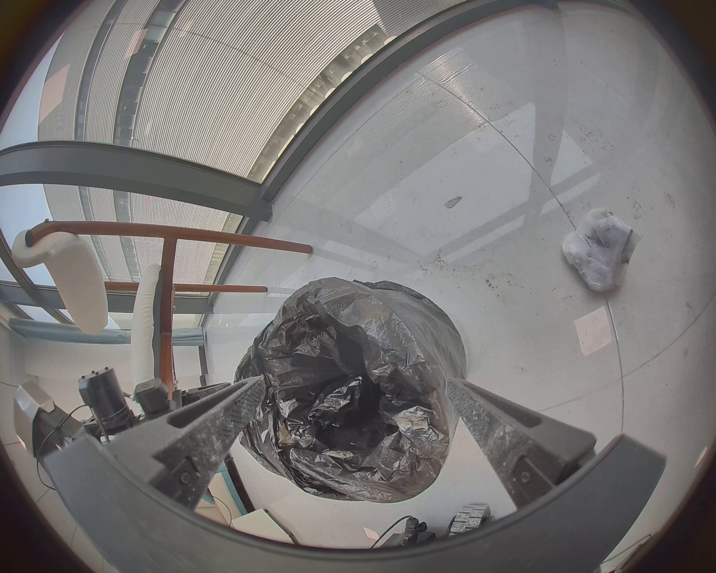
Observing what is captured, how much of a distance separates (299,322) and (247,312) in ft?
2.983

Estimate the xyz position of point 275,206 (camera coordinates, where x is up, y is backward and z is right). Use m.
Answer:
(0.357, -0.775, -0.355)

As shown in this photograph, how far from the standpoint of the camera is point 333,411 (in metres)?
0.227

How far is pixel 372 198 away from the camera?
439 millimetres

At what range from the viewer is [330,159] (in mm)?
549

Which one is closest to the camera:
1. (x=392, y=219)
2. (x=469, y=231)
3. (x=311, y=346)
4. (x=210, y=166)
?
(x=311, y=346)

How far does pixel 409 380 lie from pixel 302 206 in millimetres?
664

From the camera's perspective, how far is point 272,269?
0.758 metres

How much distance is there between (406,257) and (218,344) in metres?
1.651

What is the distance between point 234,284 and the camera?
109.6cm

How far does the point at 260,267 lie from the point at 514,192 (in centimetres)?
92.4

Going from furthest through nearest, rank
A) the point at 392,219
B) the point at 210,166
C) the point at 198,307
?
1. the point at 198,307
2. the point at 210,166
3. the point at 392,219

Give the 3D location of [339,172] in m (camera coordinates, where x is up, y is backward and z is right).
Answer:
(0.338, -0.520, -0.051)

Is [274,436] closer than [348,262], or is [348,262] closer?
[274,436]

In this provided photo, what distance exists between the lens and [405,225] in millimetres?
382

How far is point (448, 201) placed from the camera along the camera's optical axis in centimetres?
32.4

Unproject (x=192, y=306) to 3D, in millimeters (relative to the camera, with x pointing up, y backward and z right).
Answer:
(-153, -1281, -1345)

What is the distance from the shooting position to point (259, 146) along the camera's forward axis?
0.621 metres

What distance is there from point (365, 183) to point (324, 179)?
181 mm

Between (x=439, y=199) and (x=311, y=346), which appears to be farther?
(x=439, y=199)

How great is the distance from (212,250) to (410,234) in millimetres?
1229

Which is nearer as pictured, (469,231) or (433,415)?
(433,415)

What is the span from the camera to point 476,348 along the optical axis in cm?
28.7
